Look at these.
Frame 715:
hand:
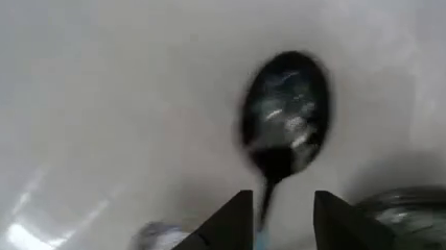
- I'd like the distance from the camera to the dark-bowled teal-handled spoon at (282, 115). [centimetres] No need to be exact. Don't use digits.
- Twelve centimetres.
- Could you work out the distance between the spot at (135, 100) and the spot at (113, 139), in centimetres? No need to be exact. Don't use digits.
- Two centimetres.
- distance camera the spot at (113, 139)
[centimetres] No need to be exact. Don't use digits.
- Fifteen centimetres.
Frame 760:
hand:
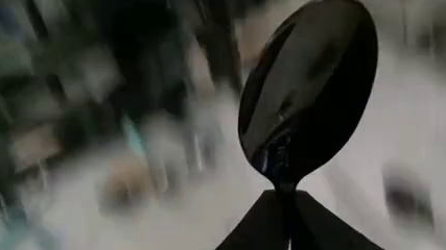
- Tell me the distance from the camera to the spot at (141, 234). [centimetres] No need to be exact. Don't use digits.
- Forty-three centimetres.
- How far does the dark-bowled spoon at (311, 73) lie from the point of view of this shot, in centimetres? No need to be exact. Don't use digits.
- Ten centimetres.
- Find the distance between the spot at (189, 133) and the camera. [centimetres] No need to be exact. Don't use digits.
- Fifty-seven centimetres.
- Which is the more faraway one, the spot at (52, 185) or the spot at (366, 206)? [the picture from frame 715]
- The spot at (52, 185).
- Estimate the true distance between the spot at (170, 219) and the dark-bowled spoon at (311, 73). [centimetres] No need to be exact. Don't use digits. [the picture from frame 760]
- Thirty-seven centimetres.
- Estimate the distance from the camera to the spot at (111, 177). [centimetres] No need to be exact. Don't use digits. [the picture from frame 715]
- Fifteen centimetres.
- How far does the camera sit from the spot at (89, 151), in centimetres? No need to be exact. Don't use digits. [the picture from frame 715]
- Fifteen centimetres.
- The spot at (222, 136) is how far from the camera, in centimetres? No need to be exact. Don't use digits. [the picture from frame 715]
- Fourteen centimetres.
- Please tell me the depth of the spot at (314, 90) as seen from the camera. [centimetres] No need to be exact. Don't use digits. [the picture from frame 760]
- Ten centimetres.
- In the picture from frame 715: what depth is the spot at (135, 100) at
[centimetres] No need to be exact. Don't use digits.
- Fourteen centimetres.
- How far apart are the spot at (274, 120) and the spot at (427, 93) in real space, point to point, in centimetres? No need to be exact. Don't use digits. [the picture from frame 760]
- Forty-one centimetres.
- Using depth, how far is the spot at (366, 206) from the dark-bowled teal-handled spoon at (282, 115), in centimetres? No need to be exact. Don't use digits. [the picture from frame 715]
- Five centimetres.
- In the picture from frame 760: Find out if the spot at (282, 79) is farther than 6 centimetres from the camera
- Yep.
